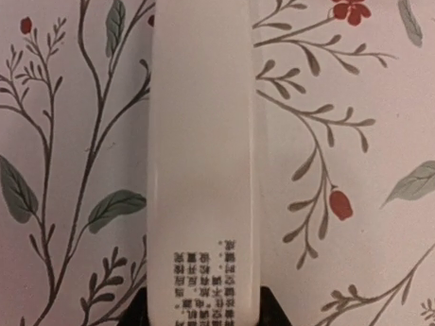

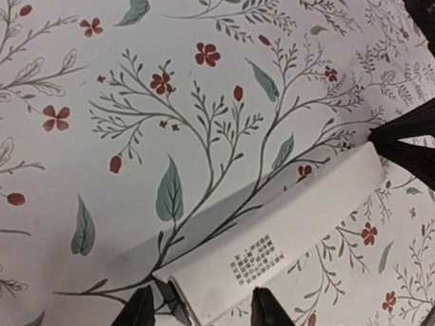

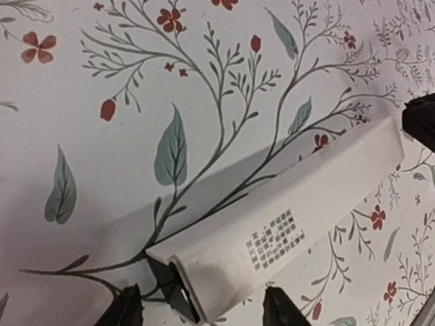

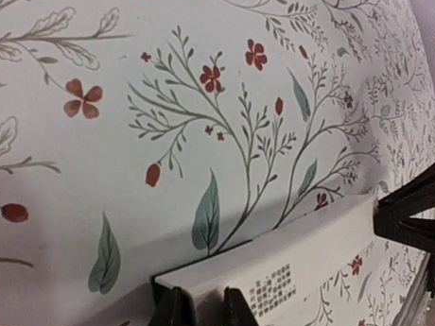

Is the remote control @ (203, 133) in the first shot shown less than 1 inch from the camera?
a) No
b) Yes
a)
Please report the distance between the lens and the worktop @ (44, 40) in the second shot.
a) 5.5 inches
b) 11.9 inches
a)
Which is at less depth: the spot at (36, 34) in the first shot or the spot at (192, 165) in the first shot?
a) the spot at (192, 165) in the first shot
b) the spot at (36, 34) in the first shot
a)
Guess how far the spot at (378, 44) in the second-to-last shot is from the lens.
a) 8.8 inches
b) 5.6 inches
a)
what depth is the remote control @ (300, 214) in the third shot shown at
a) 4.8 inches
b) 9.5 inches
a)
